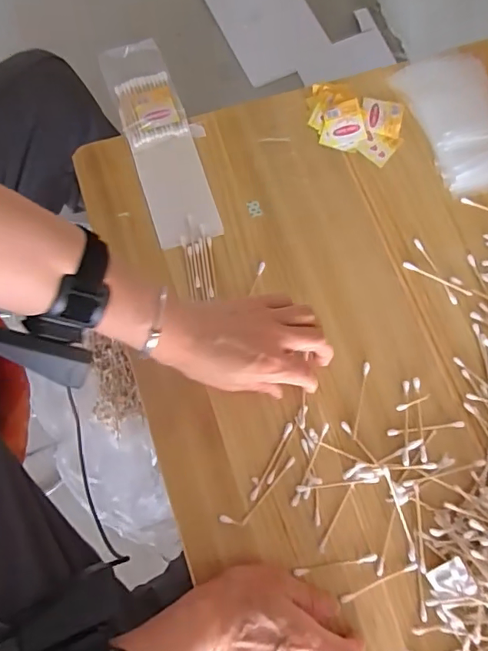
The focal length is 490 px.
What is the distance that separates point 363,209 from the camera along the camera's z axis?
498mm

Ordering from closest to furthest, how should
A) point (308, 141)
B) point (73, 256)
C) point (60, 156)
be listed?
1. point (73, 256)
2. point (308, 141)
3. point (60, 156)

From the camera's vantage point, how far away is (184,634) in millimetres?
369

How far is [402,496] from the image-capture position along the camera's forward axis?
0.456 meters

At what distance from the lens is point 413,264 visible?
1.622ft

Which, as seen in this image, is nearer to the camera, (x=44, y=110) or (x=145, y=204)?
(x=145, y=204)

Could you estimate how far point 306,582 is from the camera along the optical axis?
438 mm

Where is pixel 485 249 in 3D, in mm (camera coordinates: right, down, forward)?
(237, -79, 505)

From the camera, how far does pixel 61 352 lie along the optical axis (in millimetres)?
343

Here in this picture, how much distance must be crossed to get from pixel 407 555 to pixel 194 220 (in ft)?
1.160

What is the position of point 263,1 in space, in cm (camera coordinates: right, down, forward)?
(4.8, -80.7, 114.6)

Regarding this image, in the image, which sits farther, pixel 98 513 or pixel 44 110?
pixel 98 513

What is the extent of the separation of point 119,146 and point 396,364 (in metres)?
0.345

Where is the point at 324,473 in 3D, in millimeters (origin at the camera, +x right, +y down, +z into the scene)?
(69, 127, 456)

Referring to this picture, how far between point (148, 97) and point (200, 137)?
7.1 cm

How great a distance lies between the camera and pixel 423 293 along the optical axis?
0.493m

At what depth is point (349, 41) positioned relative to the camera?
3.661 ft

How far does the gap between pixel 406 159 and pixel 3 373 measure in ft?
1.559

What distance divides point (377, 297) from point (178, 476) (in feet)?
0.818

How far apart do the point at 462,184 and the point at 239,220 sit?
22.6cm

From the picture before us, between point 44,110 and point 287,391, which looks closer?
point 287,391

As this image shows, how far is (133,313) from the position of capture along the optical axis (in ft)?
1.147

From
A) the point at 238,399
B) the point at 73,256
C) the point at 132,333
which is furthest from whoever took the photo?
the point at 238,399
